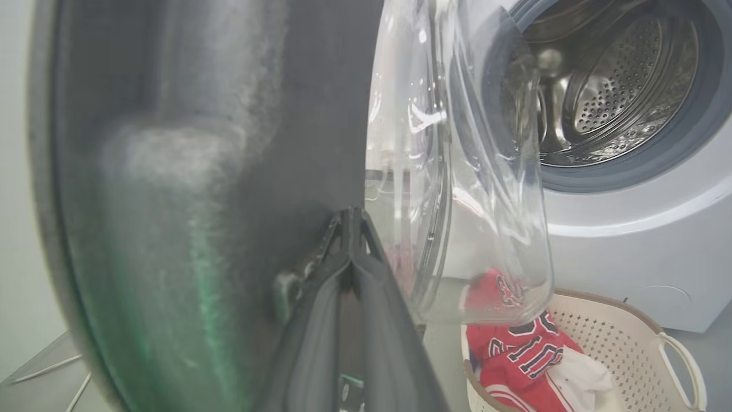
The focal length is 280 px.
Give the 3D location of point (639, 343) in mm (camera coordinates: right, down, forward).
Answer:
(457, 239, 435)

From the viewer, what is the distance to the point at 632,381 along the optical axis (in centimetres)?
43.6

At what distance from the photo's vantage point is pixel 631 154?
43.7 cm

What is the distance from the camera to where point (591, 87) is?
68.5 cm

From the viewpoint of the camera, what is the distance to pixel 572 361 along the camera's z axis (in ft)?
1.495

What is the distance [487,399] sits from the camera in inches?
14.43

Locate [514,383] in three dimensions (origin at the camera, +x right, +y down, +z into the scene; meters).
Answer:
(0.222, 0.271, 0.399)

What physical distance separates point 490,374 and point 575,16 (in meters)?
0.774

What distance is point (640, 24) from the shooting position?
573mm

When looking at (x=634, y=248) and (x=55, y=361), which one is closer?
(x=634, y=248)

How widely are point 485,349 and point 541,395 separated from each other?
0.099m

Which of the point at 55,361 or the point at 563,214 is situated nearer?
the point at 563,214

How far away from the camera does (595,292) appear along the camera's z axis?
54.0 cm

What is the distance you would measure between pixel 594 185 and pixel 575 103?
0.380m

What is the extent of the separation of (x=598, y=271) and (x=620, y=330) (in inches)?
4.13

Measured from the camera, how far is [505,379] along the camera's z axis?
16.13 inches

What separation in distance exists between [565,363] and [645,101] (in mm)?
632

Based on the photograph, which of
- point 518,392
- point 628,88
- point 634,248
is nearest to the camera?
point 518,392

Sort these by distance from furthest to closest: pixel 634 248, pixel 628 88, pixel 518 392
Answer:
pixel 628 88 > pixel 634 248 > pixel 518 392

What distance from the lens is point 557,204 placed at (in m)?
0.499

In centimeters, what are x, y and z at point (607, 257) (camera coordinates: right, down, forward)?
(44.6, 10.9, 49.6)

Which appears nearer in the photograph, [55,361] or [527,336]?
[527,336]

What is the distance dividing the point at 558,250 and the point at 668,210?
178 millimetres
